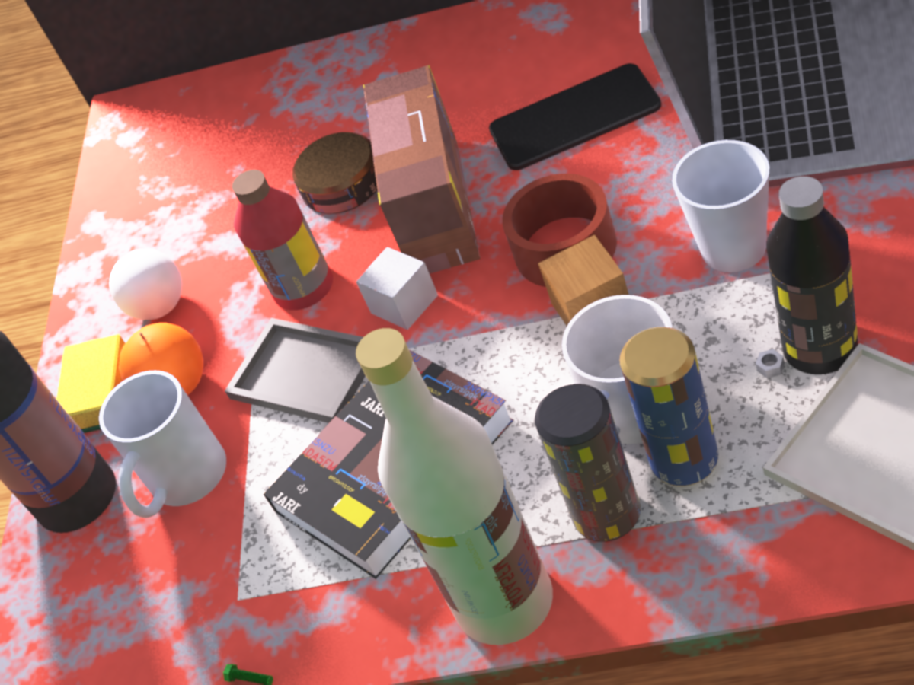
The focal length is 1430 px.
1. Give me the depth of the bottle @ x=279, y=243.
~125 cm
2. camera to the sponge @ x=89, y=379 distance pls
~129 cm
3. the spot at x=317, y=140 or the spot at x=621, y=435 nearer to camera
the spot at x=621, y=435
4. Which is at less depth: the spot at x=136, y=664 or the spot at x=458, y=175?
the spot at x=136, y=664
5. The sponge @ x=89, y=379 is how far from the bottle @ x=279, y=243?
~22 cm
6. Is the spot at x=814, y=75 or is the spot at x=487, y=524 the farther one from the camera?
the spot at x=814, y=75
7. How far away from the viewer does the cup @ x=723, y=183 sit?
~121 cm
8. What is the distance between the camera and the phone @ x=574, y=116?
~137 cm
